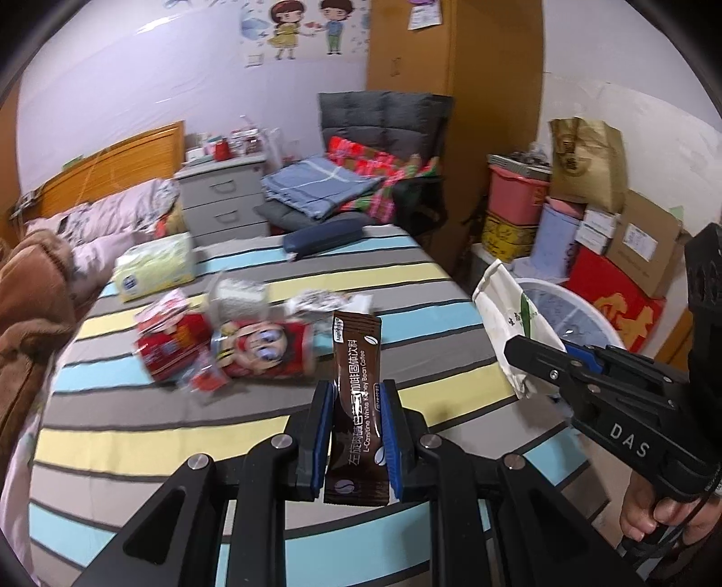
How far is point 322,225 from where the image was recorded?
0.44 m

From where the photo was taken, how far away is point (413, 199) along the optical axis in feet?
2.26

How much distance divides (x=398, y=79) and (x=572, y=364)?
4.364ft

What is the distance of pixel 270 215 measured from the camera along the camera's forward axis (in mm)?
752

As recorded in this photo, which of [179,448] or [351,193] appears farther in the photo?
[351,193]

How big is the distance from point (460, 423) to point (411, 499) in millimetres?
168

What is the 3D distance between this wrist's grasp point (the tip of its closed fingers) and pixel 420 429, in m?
0.05

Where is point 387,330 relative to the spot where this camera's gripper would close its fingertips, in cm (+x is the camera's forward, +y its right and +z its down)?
(16.7, 3.2, -2.0)

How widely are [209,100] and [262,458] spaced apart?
1.66m

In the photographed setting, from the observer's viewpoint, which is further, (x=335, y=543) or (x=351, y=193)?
(x=351, y=193)

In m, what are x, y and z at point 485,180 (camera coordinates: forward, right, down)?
(0.954, 0.522, -0.558)

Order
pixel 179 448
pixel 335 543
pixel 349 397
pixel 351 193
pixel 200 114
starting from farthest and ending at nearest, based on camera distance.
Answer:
pixel 200 114 > pixel 351 193 > pixel 179 448 > pixel 335 543 > pixel 349 397

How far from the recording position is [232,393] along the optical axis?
0.736ft

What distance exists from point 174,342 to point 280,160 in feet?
4.14

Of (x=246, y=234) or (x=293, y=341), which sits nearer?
(x=293, y=341)

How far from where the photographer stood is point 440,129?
27.92 inches

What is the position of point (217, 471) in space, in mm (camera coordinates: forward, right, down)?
(65, -42, 46)

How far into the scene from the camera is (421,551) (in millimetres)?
130

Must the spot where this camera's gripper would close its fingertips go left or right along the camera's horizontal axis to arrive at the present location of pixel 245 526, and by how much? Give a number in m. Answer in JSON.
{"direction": "left", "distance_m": 0.024}

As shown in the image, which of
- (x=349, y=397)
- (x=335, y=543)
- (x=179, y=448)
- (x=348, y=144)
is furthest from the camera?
(x=348, y=144)

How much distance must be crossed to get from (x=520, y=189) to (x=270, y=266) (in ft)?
3.02

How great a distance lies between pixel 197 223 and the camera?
0.98m

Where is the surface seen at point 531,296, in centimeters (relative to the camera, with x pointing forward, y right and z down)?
(39.3, 28.7, -3.3)

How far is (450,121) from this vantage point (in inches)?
29.49

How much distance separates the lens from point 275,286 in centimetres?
35.3

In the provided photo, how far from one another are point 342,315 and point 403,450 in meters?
0.08

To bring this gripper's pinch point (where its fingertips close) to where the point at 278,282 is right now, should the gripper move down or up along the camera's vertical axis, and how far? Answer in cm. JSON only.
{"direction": "up", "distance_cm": 7.9}
